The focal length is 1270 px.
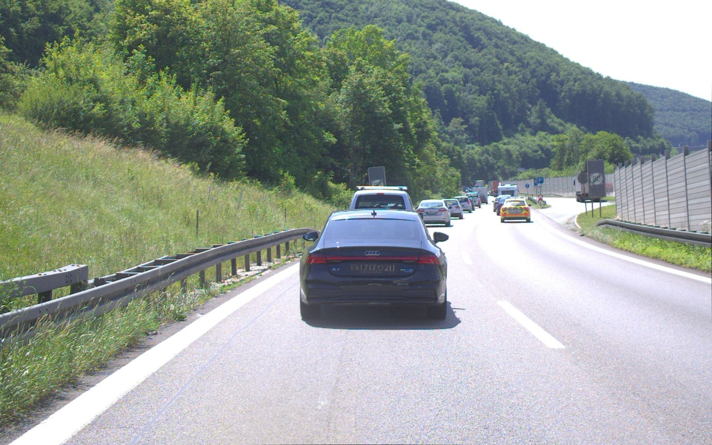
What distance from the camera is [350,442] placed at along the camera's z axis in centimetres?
805

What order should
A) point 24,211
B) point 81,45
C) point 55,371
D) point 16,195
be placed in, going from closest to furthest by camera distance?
point 55,371 → point 24,211 → point 16,195 → point 81,45

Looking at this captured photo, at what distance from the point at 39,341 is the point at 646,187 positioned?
4990cm

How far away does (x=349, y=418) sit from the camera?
9083 millimetres

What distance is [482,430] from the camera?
8.58m

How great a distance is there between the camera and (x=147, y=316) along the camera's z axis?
13.0 m

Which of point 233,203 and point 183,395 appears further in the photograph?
point 233,203

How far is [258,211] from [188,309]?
3612 cm

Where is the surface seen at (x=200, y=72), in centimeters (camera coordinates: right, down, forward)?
(-905, -852, 7494)

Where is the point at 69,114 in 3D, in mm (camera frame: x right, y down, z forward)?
(-13319, -4833, 59608)

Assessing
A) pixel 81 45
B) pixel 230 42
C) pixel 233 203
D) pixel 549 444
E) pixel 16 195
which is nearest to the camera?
pixel 549 444

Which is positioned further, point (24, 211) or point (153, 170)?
point (153, 170)

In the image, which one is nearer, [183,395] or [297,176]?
[183,395]

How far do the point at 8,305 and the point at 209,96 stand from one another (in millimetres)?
60476

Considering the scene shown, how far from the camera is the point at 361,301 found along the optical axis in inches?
599

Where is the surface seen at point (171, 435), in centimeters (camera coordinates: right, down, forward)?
(-120, 142, 836)

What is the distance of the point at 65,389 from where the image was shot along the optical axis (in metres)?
9.87

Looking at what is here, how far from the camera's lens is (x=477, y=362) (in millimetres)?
12112

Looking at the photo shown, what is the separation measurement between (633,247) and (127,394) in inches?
1183

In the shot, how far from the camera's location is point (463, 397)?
988 centimetres

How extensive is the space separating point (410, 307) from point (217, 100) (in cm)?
5404

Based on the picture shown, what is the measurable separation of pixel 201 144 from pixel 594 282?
149 feet

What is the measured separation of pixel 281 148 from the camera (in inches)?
3008
